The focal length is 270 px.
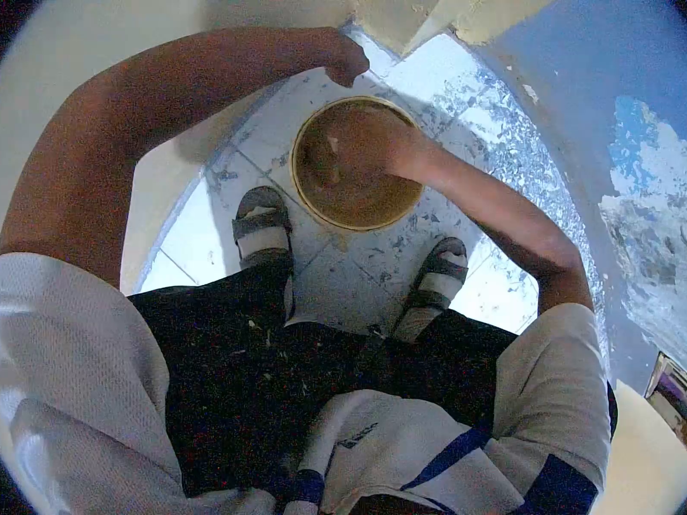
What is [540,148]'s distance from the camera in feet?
1.595

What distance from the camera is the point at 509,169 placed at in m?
0.501

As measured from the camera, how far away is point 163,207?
491 millimetres

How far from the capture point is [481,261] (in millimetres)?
573

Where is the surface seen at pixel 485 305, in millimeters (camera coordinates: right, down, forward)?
(374, 127, 621)

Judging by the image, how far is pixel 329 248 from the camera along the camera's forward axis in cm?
54.3

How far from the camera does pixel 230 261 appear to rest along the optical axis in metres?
0.528

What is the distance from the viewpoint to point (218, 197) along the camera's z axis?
493 millimetres

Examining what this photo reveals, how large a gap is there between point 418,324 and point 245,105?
566mm

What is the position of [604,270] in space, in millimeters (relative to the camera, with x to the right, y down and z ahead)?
(925, 43, 589)

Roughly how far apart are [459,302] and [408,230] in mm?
240

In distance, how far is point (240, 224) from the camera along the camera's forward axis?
1.645 ft

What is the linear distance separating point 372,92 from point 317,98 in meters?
0.109

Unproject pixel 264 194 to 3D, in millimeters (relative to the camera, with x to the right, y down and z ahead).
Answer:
(-155, -122, 490)

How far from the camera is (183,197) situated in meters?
0.490
